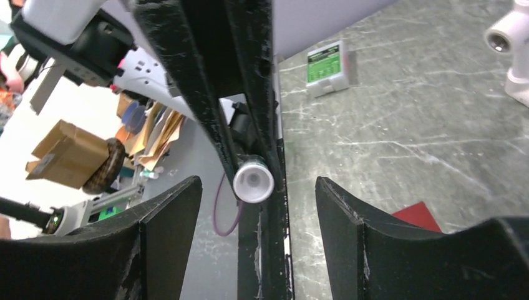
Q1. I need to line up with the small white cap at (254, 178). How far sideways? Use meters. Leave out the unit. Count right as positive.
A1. -0.002

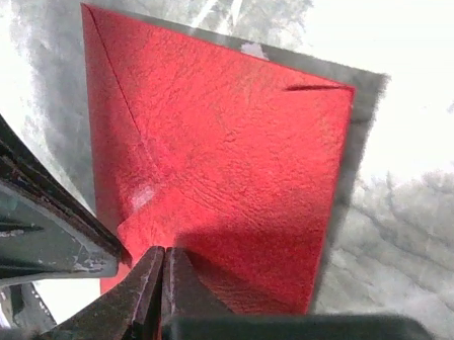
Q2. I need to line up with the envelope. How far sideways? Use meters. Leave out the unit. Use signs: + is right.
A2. 0.015

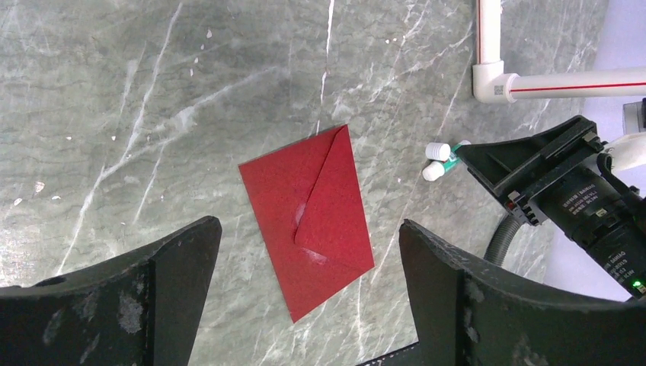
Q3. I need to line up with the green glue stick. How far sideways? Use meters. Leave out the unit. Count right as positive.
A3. 0.139

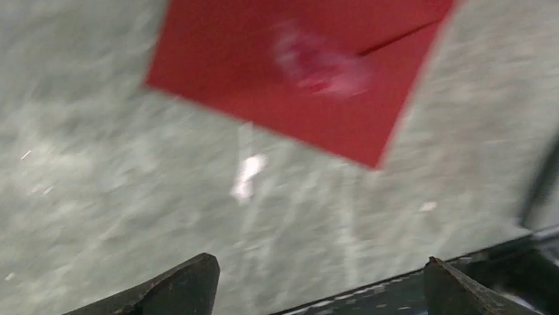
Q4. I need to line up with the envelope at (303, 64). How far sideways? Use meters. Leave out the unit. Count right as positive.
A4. -0.014

